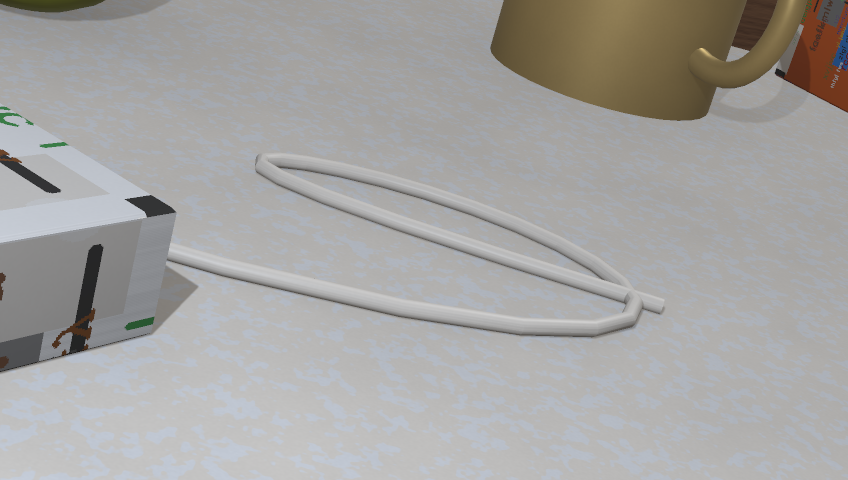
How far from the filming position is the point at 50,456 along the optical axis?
24.3cm

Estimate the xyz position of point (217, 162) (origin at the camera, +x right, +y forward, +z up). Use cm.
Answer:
(-5.5, 38.9, 2.1)

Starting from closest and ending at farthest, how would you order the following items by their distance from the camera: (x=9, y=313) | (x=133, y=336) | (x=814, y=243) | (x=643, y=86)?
(x=9, y=313) → (x=133, y=336) → (x=814, y=243) → (x=643, y=86)

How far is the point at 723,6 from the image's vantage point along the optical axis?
1.787ft

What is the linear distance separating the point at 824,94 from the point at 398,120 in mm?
272

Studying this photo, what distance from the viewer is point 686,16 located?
53.7 cm

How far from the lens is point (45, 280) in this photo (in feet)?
0.86

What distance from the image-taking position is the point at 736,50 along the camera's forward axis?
716mm

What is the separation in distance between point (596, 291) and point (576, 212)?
0.06 metres

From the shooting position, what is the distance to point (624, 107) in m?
0.55

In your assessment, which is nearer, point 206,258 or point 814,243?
point 206,258

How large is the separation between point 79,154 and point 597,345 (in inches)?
5.03

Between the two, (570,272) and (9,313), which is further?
(570,272)

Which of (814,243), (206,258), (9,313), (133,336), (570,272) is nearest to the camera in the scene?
(9,313)

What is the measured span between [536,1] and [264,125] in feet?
0.53

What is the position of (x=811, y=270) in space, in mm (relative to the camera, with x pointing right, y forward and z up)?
(115, 435, -9)

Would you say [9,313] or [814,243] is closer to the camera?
[9,313]

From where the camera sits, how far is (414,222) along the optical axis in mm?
375

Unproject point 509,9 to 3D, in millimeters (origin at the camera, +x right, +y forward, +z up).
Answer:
(33, 567, 89)

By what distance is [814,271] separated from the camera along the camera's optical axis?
435mm

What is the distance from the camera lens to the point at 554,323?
0.34 metres

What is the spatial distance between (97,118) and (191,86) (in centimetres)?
5.2

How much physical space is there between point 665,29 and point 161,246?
0.30 meters
